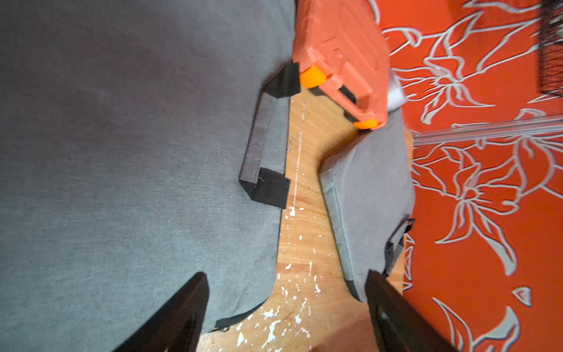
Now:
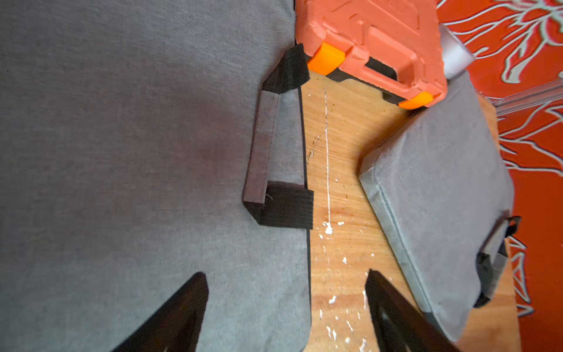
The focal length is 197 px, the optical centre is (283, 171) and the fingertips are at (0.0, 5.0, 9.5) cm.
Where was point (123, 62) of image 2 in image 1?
[158, 42]
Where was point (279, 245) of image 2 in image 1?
[262, 217]
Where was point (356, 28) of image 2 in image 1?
[337, 60]
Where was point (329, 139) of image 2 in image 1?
[302, 140]
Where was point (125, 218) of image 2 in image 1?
[150, 179]
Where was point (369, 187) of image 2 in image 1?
[326, 183]
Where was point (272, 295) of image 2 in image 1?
[251, 256]
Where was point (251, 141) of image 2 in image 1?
[249, 132]
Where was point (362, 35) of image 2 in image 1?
[340, 66]
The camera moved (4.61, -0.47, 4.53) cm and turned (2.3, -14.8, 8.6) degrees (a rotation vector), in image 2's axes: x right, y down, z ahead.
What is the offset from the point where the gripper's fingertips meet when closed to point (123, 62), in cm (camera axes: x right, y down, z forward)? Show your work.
Same point in image 1: (158, 42)
Lens distortion: small
Without the rotation = (158, 42) rotated by (-2.3, 14.8, -8.6) degrees = (208, 81)
Shift in x = 208 - 123 = 85 px
Pixels from centre = 208 - 283 = -75 px
Depth = (focal length * move right - pixels from centre * move ahead) / shift = (197 * 4.61 - (-75) * 4.53) / 85 = (908.17 - (-339.75)) / 85 = 1247.92 / 85 = 14.7 cm
Right of the camera: about -11.9 cm
Down from the camera: about -7.7 cm
Offset = (right, down, depth) - fingertips = (-11.9, -7.7, 14.7) - (0.0, 5.0, 9.5) = (-11.9, -12.7, 5.2) cm
Between the fingers? no
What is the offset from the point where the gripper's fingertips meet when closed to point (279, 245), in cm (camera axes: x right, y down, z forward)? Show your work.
Same point in image 1: (262, 217)
Lens distortion: small
Without the rotation = (262, 217) rotated by (-2.3, 14.8, -8.6) degrees = (321, 225)
Shift in x = 321 - 279 = 42 px
Pixels from centre = 321 - 283 = 38 px
Depth = (focal length * move right - pixels from centre * move ahead) / shift = (197 * 4.61 - 38 * 4.53) / 42 = (908.17 - 172.14) / 42 = 736.03 / 42 = 17.5 cm
Right of the camera: about -0.3 cm
Down from the camera: about 6.1 cm
Offset = (right, down, depth) - fingertips = (-0.3, 6.1, 17.5) - (0.0, 5.0, 9.5) = (-0.3, 1.1, 8.0) cm
Between the fingers? no
